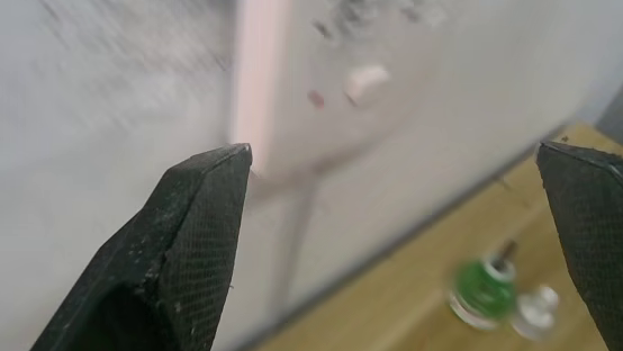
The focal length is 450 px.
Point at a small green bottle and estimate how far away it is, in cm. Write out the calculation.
Pixel: (480, 298)
Edge pixels: (452, 284), (514, 285)
Span in the image = sqrt((514 - 452)^2 + (285 - 284)^2) = 62 px
Physical span ≈ 4.7 cm
Depth = focal length * physical span / span in the image = 450 * 4.7 / 62 = 34.1 cm
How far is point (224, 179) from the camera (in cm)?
8.5
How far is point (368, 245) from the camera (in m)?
0.366
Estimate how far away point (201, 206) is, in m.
0.073
